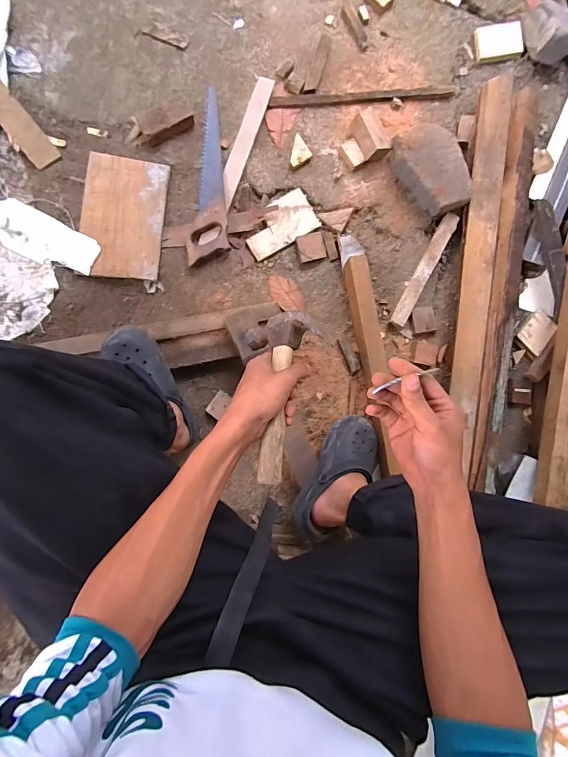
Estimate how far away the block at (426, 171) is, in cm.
86.4
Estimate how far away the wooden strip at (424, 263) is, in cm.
86.4
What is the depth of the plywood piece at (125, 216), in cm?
81.3
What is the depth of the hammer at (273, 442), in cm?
45.3
